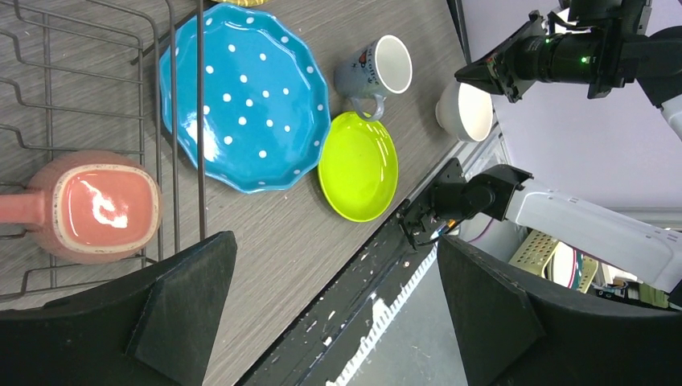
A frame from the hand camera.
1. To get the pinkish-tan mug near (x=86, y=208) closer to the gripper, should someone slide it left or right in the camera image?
right
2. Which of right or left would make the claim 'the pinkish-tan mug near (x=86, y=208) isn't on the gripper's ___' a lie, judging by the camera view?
left
